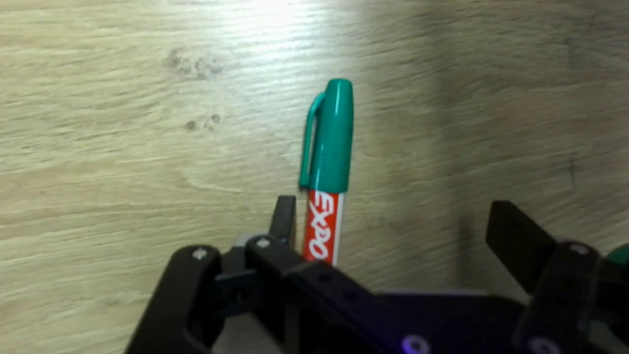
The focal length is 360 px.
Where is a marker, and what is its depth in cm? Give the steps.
Location: (324, 178)
Edge pixels: (301, 168), (348, 173)
Span in the image = sqrt((348 - 301)^2 + (173 - 168)^2) = 47 px
True span: about 2.3 cm
Distance from the camera = focal length * true span / span in the image = 360 * 2.3 / 47 = 17.6 cm
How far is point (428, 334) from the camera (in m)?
0.073
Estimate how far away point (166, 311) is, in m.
0.086
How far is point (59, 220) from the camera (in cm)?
16.9
